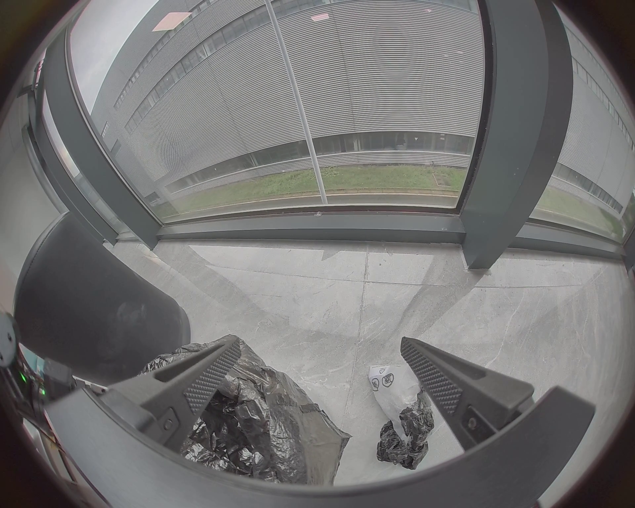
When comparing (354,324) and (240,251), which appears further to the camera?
(240,251)

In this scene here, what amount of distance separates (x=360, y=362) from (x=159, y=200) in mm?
1078

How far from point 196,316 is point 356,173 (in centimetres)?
59.8

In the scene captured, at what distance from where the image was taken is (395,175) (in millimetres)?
370

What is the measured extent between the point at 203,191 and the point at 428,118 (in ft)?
2.37

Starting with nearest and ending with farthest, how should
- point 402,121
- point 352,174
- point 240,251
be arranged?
point 402,121 < point 352,174 < point 240,251

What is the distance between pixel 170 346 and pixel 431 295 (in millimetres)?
624

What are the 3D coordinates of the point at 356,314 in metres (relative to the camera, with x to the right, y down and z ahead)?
(0.086, 0.125, 0.350)

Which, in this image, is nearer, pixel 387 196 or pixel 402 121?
pixel 402 121

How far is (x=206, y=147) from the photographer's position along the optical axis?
0.41m

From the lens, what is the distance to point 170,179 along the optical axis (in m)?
0.55

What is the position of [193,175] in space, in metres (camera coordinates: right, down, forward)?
(-0.443, -0.290, 0.510)

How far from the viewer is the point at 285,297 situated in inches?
16.28

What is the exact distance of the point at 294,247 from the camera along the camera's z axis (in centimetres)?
51.1

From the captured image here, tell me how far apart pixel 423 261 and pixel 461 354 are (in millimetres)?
228

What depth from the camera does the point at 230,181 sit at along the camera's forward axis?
0.51m

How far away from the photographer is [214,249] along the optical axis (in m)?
0.61

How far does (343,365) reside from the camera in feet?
0.96

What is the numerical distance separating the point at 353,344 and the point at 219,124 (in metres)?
0.62

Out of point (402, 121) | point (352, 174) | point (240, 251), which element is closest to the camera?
point (402, 121)

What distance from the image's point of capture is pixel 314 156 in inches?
15.31

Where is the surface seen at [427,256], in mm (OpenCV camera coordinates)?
(281, 4, 387)

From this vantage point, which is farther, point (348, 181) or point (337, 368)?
point (348, 181)
